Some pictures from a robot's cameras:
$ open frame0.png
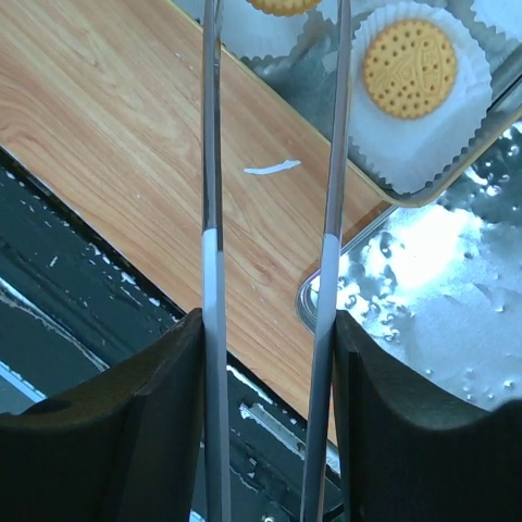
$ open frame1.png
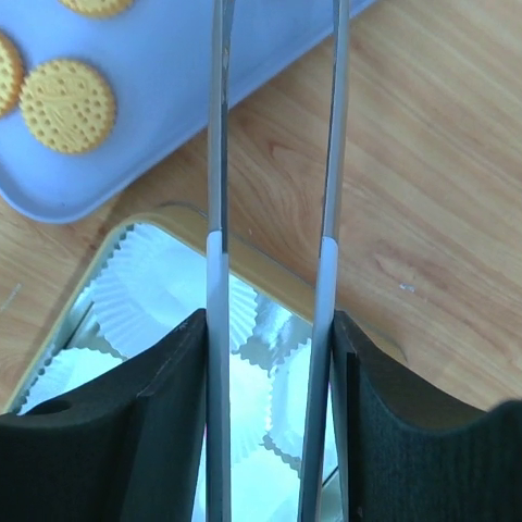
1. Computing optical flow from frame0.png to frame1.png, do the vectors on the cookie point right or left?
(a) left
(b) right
(a)
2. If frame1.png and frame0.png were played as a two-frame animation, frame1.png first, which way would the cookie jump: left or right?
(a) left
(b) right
(b)
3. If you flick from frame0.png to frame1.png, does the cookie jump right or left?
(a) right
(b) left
(b)
